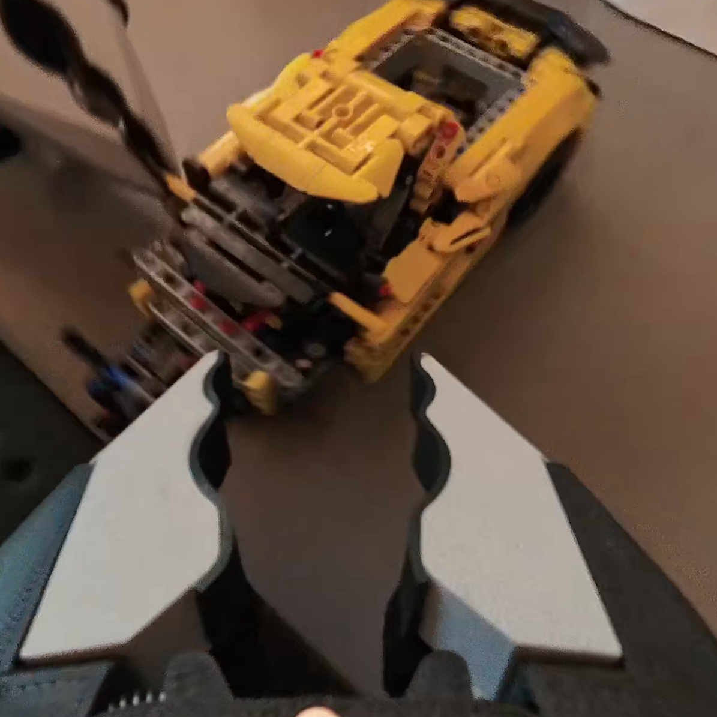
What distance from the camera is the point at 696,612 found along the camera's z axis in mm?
66

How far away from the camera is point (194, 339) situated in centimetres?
18.3

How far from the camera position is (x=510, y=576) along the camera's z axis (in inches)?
2.72

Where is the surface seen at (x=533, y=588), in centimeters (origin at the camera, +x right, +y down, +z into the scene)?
(2.5, 3.3, 6.8)

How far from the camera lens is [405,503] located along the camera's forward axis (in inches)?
7.35

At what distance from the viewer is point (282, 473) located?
0.189 m

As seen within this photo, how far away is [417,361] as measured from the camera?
0.130 m

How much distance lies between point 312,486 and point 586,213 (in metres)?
0.203

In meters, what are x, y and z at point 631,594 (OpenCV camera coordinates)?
(0.038, 0.034, 0.068)

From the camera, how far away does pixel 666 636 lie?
0.204 ft

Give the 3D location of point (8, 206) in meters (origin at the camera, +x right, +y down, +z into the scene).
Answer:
(-0.182, -0.077, 0.248)

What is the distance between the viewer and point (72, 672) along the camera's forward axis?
0.175 ft

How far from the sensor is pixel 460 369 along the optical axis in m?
0.219
